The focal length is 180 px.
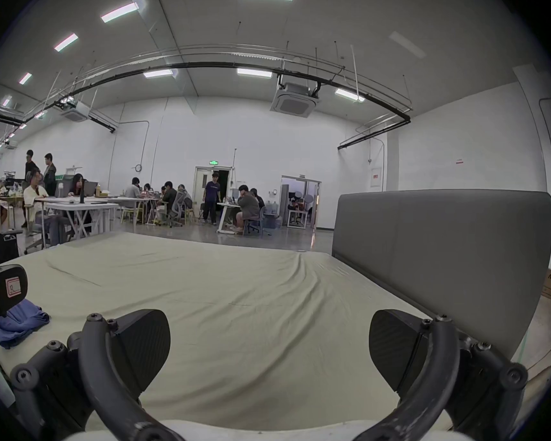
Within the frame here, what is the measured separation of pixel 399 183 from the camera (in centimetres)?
677.9

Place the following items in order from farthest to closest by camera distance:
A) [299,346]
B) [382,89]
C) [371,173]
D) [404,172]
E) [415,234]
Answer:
[371,173]
[404,172]
[382,89]
[415,234]
[299,346]

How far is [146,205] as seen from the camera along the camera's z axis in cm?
431.8

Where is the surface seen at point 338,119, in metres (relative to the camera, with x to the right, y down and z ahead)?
(2.976, -4.685, 7.387)

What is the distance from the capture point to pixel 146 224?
422.7 cm

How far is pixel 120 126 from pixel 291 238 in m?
9.063

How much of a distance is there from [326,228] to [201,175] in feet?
18.825

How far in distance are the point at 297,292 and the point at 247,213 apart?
146.70 inches

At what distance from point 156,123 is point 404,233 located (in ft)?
29.178

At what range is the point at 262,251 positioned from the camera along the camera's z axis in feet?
4.483

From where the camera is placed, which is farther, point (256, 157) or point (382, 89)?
point (256, 157)

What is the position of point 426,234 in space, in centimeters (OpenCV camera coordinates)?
(63.5, 5.4, 59.7)

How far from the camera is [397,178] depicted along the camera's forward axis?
6.821 metres

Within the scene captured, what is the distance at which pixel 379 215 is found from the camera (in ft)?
3.086

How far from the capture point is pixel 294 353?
378 mm

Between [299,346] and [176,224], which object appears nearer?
[299,346]

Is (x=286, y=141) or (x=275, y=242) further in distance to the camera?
(x=286, y=141)

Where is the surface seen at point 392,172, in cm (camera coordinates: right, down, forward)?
(512.2, -211.2, 676.5)

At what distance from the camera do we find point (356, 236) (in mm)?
1156

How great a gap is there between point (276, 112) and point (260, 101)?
34.27 inches

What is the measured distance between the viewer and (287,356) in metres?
0.364

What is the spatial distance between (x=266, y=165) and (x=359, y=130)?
494.3 centimetres

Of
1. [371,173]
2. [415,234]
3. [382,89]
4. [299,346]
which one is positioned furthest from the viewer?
[371,173]
